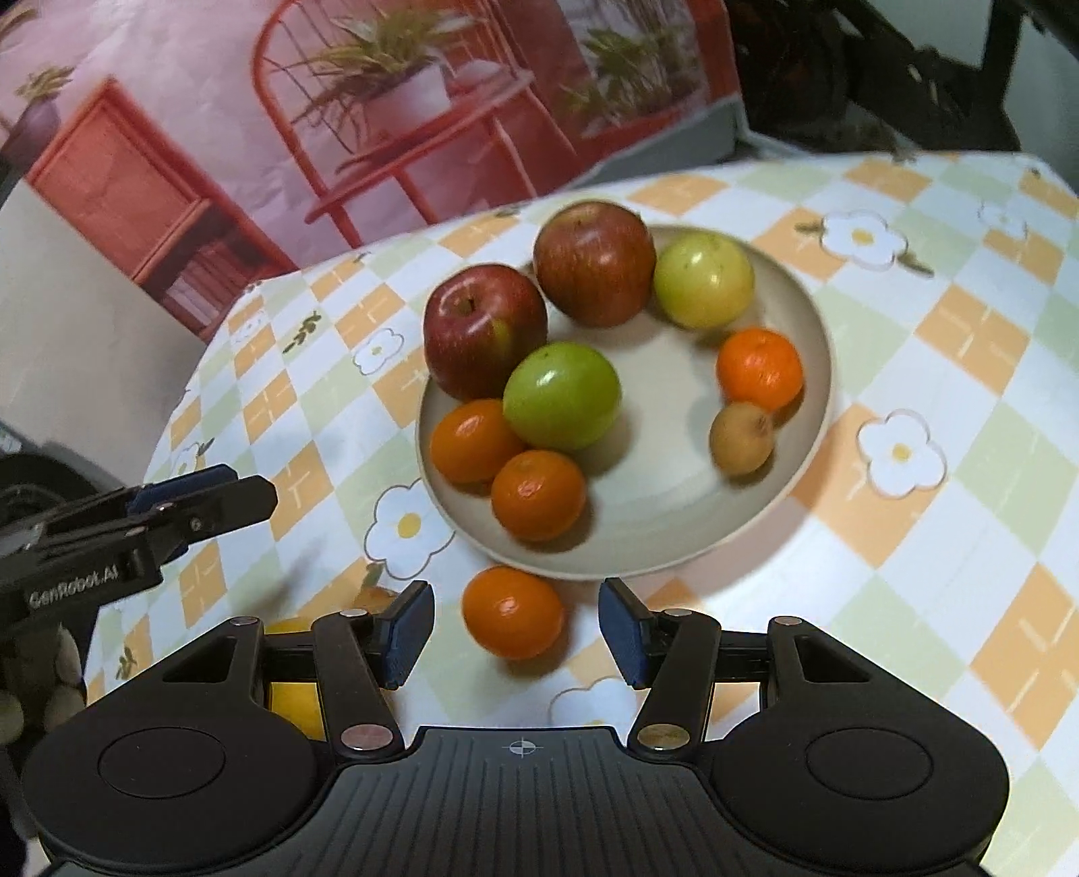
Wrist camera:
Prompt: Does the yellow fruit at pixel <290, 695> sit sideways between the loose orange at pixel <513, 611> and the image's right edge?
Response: No

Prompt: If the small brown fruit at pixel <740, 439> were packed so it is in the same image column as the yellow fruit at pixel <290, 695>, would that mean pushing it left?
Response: Yes

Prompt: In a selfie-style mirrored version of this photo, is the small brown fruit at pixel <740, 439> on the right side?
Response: No

